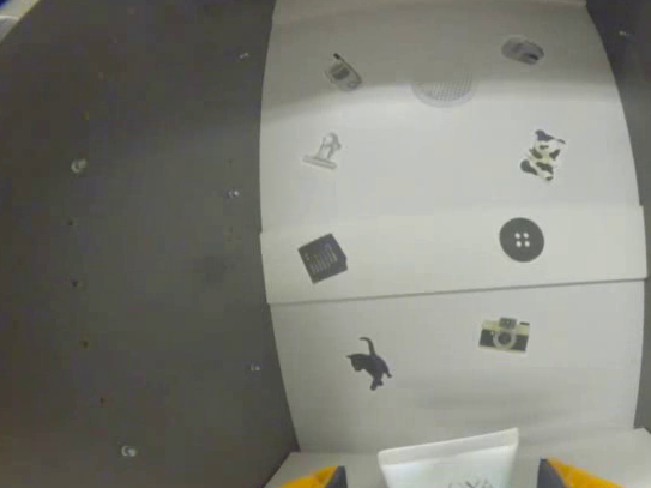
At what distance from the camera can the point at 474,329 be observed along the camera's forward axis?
1.032 feet

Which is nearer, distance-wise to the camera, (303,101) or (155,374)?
(155,374)

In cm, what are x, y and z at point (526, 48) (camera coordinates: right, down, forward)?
(18.2, -25.0, 32.8)

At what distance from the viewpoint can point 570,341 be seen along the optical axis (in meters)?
0.287

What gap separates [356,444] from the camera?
331mm

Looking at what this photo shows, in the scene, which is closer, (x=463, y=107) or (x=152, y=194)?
(x=152, y=194)

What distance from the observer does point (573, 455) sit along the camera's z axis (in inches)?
9.10

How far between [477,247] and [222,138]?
243mm

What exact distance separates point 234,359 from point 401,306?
0.152 metres

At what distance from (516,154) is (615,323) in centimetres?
20.3

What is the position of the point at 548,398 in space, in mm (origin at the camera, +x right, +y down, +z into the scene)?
(197, 158, 286)

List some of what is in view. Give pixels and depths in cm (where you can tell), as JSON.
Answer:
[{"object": "cat", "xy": [371, 362], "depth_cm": 33.8}, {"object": "cabinet", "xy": [98, 290]}, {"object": "white back panel", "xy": [453, 267], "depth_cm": 32.6}, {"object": "round button", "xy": [522, 239], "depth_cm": 31.0}]

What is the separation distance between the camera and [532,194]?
1.024 feet

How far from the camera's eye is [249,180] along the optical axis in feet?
1.183

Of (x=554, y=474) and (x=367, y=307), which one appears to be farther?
(x=367, y=307)

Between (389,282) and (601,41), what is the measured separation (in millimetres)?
388

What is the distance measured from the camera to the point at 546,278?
0.301m

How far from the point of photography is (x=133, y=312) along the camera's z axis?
19.9 cm
